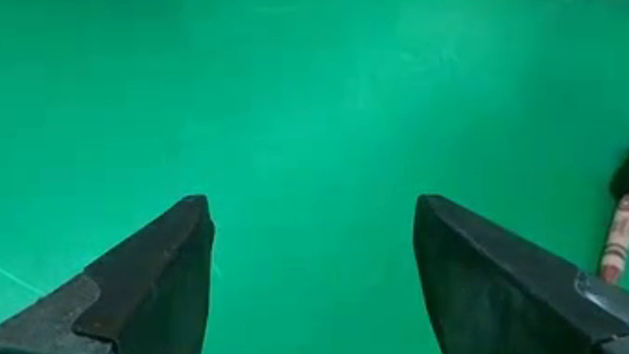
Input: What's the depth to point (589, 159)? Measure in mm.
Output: In camera coordinates, point (589, 159) has a depth of 310mm.
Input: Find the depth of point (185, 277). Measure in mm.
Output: In this image, the depth of point (185, 277) is roughly 83mm.
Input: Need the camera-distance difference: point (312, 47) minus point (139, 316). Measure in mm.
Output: Seen from the camera, point (312, 47) lies further off than point (139, 316) by about 206mm.
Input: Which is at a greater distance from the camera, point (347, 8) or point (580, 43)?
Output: Of point (347, 8) and point (580, 43), the one with the larger depth is point (580, 43).
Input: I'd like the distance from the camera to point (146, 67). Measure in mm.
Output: The depth of point (146, 67) is 232mm.
